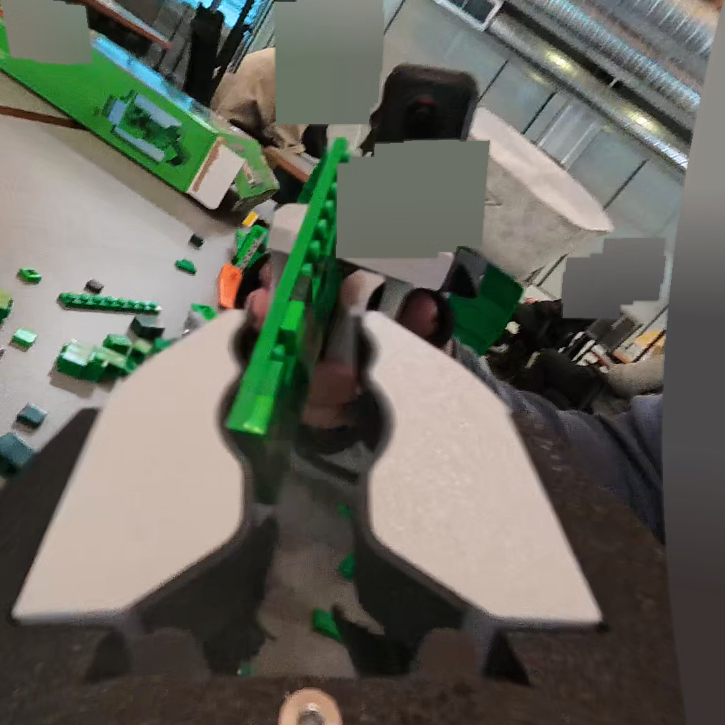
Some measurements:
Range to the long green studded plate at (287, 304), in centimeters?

11.1

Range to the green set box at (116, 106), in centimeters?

53.8

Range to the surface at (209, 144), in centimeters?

55.1

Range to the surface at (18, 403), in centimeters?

18.7

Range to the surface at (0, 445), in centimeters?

15.8

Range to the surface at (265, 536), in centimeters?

21.8

